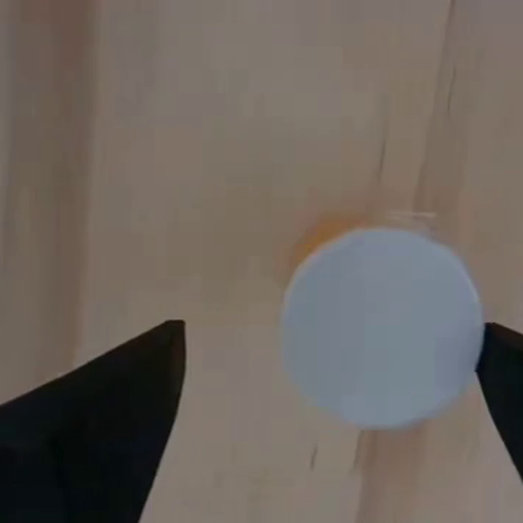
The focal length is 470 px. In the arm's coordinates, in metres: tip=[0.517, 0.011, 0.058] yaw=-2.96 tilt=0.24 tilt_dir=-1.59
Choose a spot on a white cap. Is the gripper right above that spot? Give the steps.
White cap: pixel (381, 323)
Where the gripper would land: (341, 347)
Error right in the picture ≈ 0.008 m
Error up in the picture ≈ 0.008 m
Picture right, in the arm's axes = (cos(yaw), sin(yaw)) = (cos(-2.96), sin(-2.96)) = (-0.984, -0.181)
Picture up, in the arm's axes = (-sin(yaw), cos(yaw)) = (0.181, -0.984)
Move = error right * picture right + error up * picture up = 0.008 * (-0.984, -0.181) + 0.008 * (0.181, -0.984) = (-0.006, -0.009) m
Goal = tip + move = (0.517, 0.011) + (-0.006, -0.009) = (0.511, 0.002) m
Length of the move = sqrt((-0.006)^2 + (-0.009)^2) = 0.011 m
Lined up (within 0.02 m)? 0.011 < 0.02, so yes
